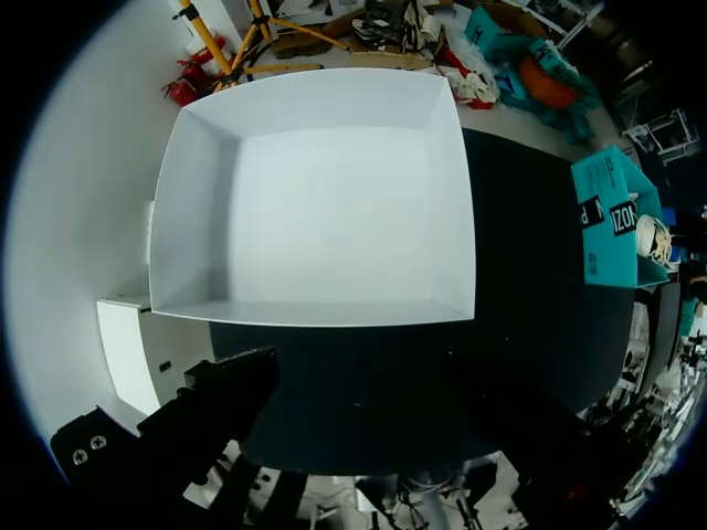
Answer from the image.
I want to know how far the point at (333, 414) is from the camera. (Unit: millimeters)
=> Its depth is about 347 mm.
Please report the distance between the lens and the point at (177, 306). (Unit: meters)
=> Maybe 0.265 m.
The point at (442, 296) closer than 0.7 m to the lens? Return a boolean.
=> True
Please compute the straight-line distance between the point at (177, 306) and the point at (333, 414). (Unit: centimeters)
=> Roughly 30.8 cm.
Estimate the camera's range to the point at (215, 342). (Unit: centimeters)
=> Looks like 34.6 cm.
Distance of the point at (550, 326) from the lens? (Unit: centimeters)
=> 34.7 cm from the camera.
